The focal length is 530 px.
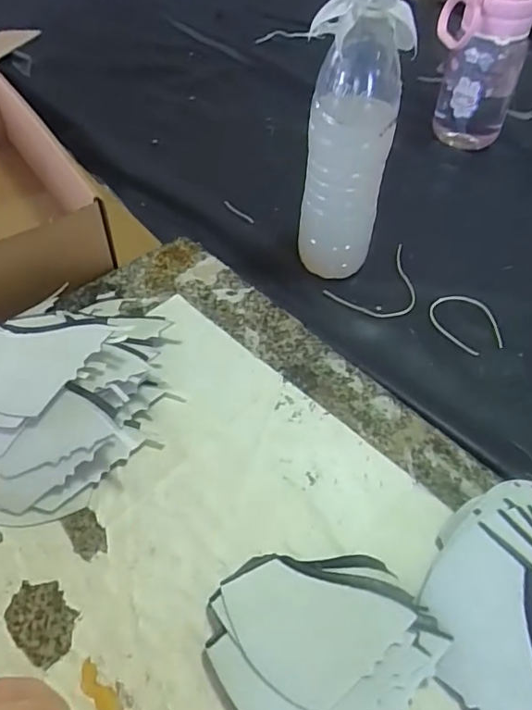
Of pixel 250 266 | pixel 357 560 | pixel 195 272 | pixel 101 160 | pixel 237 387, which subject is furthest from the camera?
pixel 101 160

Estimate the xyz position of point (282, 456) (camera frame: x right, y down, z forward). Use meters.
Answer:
(0.011, 0.064, 0.341)

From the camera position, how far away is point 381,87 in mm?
391

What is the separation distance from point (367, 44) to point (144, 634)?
386mm

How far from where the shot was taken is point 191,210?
543 mm

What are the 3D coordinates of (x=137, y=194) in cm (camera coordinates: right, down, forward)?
(-13.0, -16.3, 54.2)

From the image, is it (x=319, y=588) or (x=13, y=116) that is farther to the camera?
(x=13, y=116)

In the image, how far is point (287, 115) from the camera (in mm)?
654

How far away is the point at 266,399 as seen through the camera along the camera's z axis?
0.365 metres

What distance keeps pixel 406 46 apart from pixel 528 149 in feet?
1.194

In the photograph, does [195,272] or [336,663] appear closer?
[336,663]

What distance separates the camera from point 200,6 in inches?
36.61

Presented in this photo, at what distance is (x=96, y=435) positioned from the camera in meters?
0.306

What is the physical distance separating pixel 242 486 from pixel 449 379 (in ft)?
0.605

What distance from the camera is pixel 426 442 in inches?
13.79

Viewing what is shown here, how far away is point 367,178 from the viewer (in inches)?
15.78

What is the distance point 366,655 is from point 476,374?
9.21 inches

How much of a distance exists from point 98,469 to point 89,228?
0.181 metres

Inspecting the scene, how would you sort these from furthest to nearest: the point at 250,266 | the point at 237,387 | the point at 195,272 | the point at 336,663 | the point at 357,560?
1. the point at 250,266
2. the point at 195,272
3. the point at 237,387
4. the point at 357,560
5. the point at 336,663

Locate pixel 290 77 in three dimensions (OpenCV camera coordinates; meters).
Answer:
(0.035, -0.393, 0.739)

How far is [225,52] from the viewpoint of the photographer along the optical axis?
794 mm

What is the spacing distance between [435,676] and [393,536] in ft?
0.227

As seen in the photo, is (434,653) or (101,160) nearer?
(434,653)
